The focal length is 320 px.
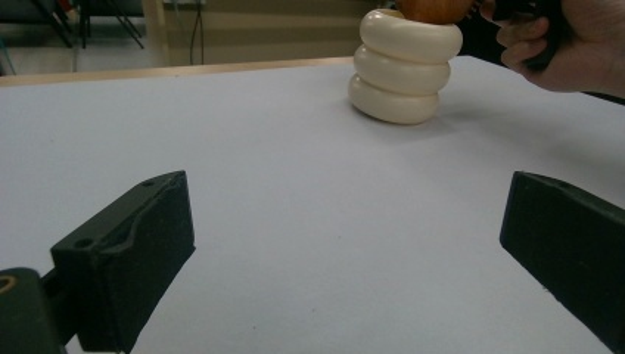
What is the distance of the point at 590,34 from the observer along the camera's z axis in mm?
264

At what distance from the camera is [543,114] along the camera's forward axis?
0.43 meters

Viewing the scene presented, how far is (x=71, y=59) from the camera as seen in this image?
2407 millimetres

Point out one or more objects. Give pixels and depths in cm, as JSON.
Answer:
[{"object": "holder", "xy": [401, 67], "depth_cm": 30.9}]

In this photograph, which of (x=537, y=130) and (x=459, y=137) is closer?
(x=459, y=137)

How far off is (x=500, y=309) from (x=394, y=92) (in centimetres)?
22.0

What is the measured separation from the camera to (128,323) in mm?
63

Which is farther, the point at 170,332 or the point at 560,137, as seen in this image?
the point at 560,137

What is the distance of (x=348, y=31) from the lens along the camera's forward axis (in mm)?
1728

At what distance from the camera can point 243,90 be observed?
1.245 ft

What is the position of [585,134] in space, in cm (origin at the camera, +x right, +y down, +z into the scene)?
(33.5, -5.2, 38.9)

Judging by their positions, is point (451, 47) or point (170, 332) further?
point (451, 47)

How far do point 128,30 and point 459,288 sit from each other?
344.0cm

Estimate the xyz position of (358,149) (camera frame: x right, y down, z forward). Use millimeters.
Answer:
(42, -25, 293)

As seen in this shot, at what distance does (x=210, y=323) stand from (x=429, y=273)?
0.397 feet

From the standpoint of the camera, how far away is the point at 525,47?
0.30 meters

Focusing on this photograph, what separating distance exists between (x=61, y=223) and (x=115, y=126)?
12.5cm

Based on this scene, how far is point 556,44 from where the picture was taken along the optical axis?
28.8 cm
